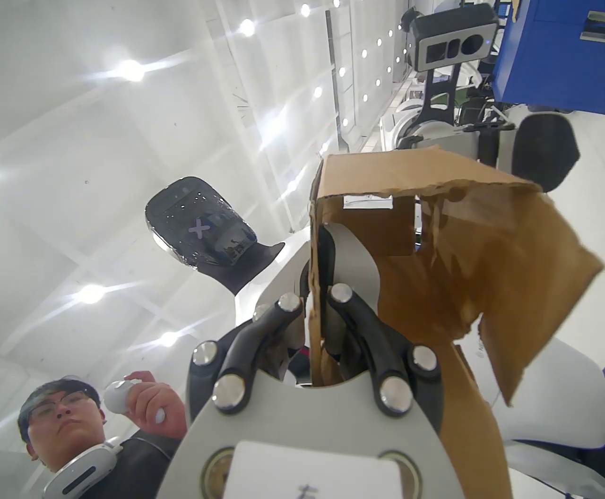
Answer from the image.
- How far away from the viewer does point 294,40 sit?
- 160.0 inches.
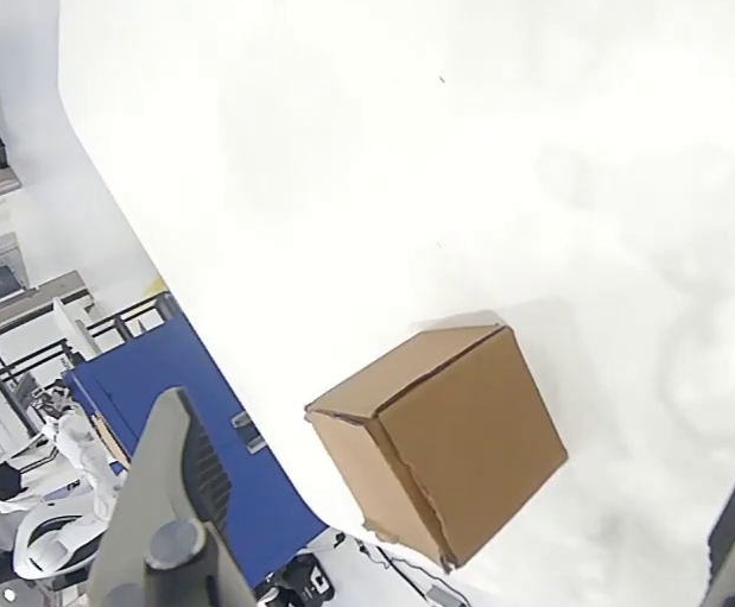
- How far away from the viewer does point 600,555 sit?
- 11.0 inches.
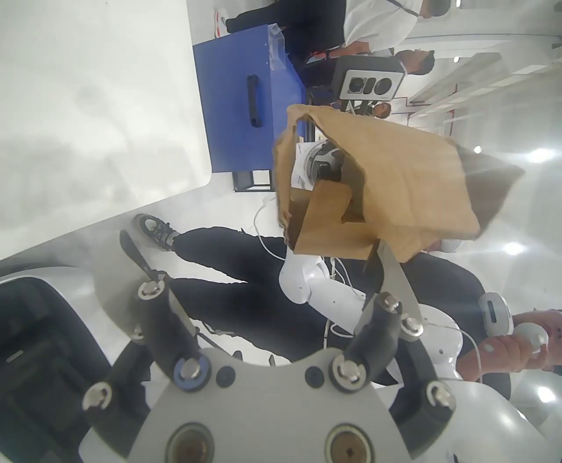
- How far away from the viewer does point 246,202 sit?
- 94.2 inches.
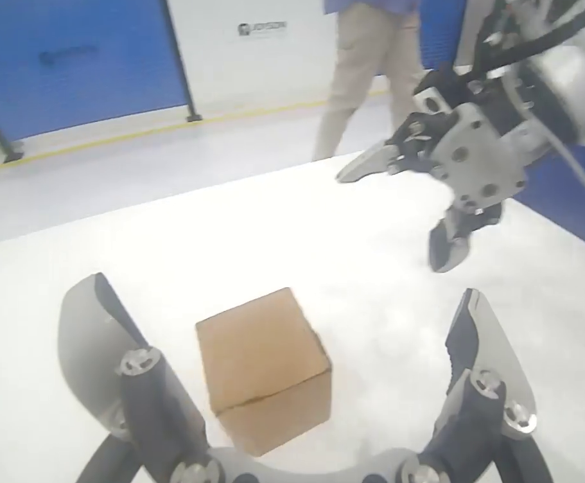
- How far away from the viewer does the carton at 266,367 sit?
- 7.7 inches.
